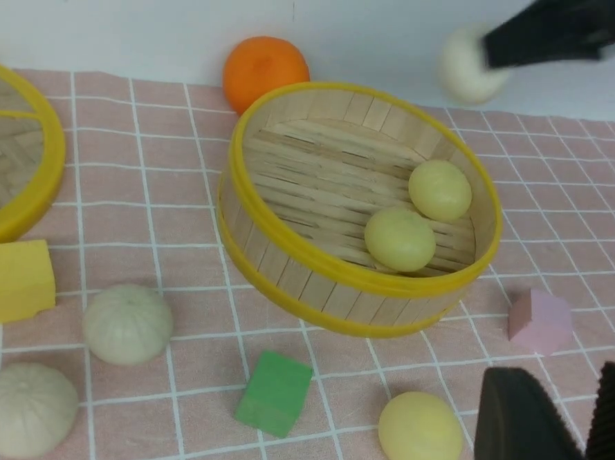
The yellow block located at <20, 277> is how far from the camera? Use cm. Number only. -> 36.5
Quick check: width of the basket located at <331, 142>? Use cm. Number only. -> 19.7
Seen from the camera, which is farther off, the yellow bun located at <398, 233> or the basket located at <331, 142>? -> basket
Estimate the distance that separates the basket located at <331, 142> and the yellow bun located at <398, 233>. Use cm. Number only. -> 12.6
